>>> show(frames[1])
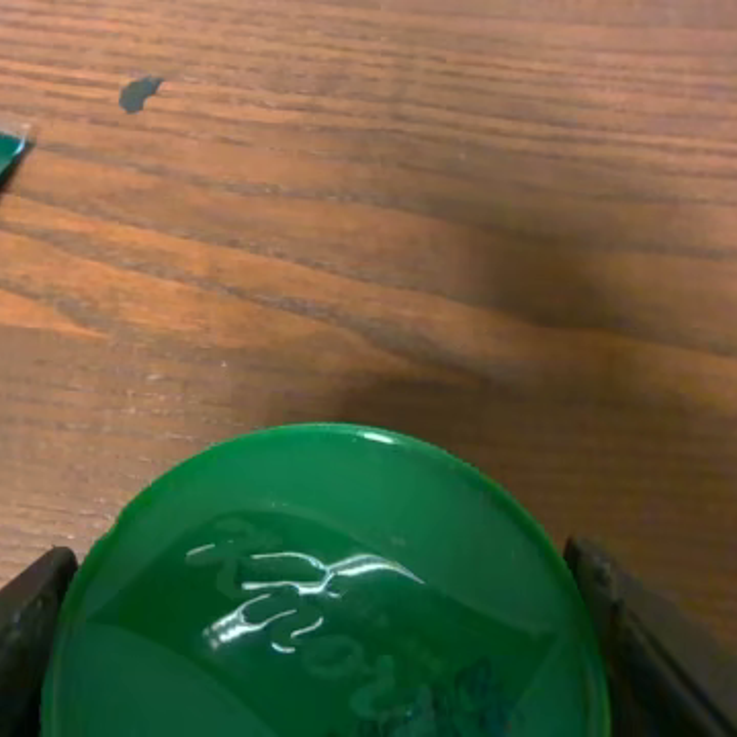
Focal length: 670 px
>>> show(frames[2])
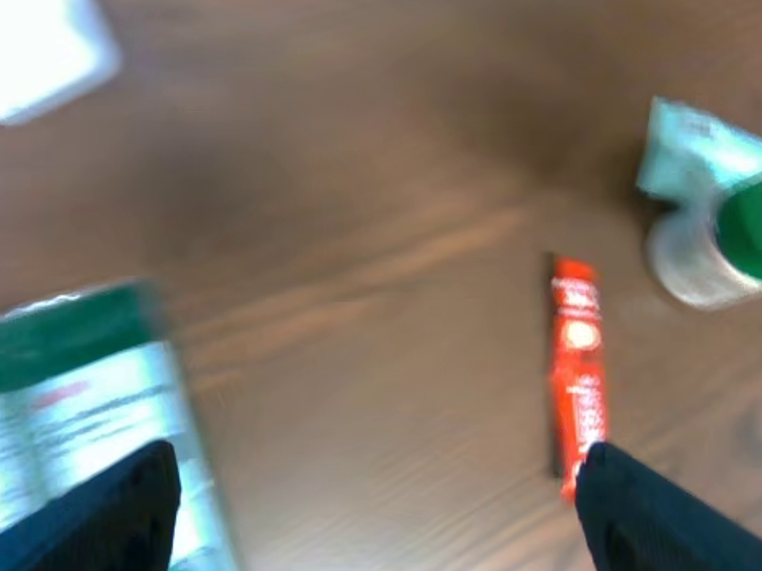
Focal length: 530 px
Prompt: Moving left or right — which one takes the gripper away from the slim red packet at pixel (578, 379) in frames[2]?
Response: Left.

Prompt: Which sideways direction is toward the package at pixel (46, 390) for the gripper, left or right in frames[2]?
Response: Left.

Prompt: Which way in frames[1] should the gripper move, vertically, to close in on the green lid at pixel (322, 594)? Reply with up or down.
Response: Up.

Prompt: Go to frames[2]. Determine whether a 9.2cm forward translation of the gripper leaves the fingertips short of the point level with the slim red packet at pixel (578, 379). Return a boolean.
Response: True

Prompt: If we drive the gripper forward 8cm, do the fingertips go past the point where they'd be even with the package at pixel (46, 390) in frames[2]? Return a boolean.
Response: False

